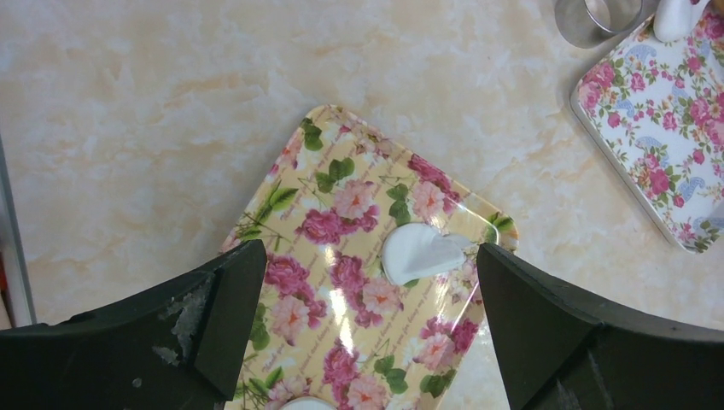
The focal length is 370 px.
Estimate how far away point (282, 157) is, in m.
0.286
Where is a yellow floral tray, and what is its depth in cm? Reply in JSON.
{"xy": [360, 342], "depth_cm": 30.1}
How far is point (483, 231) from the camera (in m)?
0.330
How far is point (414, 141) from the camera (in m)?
0.325
